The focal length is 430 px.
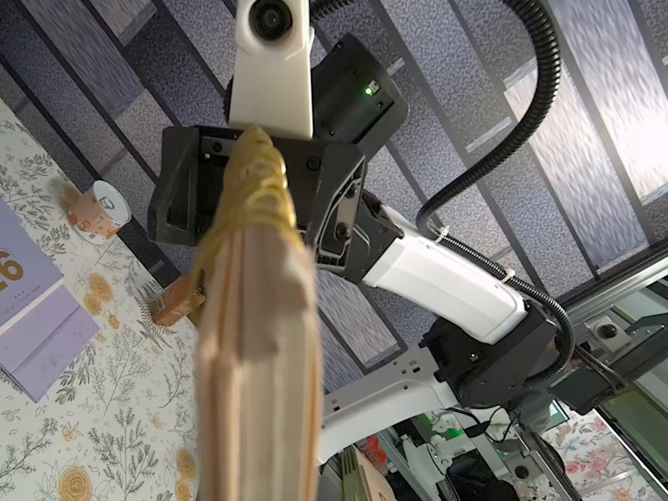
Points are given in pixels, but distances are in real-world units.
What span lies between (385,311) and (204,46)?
1.789ft

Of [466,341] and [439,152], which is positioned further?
[439,152]

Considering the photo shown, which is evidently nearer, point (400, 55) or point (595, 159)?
point (400, 55)

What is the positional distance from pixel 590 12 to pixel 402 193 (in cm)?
33.3

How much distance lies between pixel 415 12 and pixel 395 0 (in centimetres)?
3.4

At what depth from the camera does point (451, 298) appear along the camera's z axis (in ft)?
1.460

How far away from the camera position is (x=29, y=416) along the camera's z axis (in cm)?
37.7

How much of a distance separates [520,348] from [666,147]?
0.505 metres

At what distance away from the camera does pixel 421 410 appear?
1.738 ft

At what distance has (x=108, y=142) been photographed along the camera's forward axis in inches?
28.33

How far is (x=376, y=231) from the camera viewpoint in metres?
0.359

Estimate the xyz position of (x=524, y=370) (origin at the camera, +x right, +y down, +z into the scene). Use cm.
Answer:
(19.2, 12.0, 50.8)

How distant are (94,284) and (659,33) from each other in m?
0.876

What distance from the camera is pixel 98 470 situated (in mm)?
418

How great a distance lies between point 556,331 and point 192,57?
2.015 feet

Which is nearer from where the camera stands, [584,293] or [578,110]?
[578,110]

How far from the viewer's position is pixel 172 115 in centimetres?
71.6

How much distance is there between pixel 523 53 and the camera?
2.430ft

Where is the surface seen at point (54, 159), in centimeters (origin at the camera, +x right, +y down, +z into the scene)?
(-50.9, -15.8, 71.9)

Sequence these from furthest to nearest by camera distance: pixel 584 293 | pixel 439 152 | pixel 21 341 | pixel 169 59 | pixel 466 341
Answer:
1. pixel 584 293
2. pixel 439 152
3. pixel 169 59
4. pixel 466 341
5. pixel 21 341

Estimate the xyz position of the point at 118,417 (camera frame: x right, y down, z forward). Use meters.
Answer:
(-0.264, 0.192, 0.482)

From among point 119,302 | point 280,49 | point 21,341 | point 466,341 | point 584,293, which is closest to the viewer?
point 280,49

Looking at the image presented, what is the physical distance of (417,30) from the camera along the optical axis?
2.347 feet
